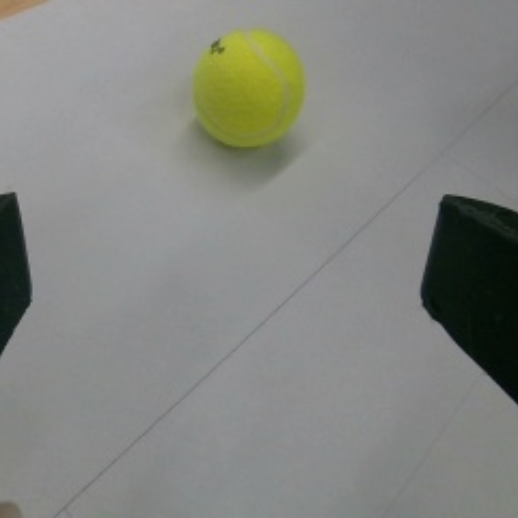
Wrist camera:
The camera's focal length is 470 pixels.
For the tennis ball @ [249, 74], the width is 6 centimetres.
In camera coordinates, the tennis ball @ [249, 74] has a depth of 25 centimetres.
